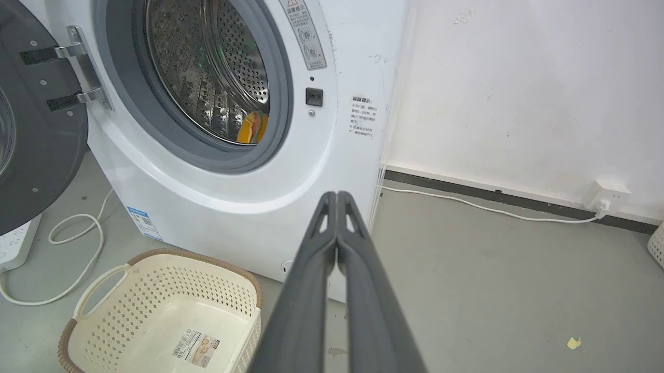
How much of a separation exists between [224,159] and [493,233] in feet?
2.60

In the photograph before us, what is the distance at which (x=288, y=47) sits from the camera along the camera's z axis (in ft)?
0.98

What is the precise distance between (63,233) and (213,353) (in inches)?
25.74

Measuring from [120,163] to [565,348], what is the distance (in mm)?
1041

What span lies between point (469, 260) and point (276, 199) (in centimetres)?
57.6

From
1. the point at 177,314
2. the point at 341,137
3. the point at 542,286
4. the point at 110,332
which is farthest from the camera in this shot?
the point at 542,286

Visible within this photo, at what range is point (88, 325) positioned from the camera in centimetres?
42.3

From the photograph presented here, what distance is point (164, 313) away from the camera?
56.3 cm

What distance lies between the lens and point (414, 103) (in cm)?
78.0

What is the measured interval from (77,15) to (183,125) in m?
0.22

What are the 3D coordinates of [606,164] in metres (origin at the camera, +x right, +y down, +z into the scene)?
(0.810, -0.058, 0.711)

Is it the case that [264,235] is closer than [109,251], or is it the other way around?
[264,235]

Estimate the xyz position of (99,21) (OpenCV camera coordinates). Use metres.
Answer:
(-0.342, -0.241, 0.356)

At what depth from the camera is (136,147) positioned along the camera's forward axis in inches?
19.93

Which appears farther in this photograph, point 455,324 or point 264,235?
point 455,324

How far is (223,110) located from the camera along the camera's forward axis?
23.36 inches

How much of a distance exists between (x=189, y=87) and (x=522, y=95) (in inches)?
33.08

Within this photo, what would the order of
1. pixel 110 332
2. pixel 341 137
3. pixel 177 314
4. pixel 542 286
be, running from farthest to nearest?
pixel 542 286, pixel 177 314, pixel 110 332, pixel 341 137

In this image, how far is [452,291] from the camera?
633 mm

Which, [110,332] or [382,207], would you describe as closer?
[110,332]

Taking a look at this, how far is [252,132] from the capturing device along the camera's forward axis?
1.899 ft

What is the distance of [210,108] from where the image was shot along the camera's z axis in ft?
1.88

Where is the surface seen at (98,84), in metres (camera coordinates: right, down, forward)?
(-0.410, -0.177, 0.432)
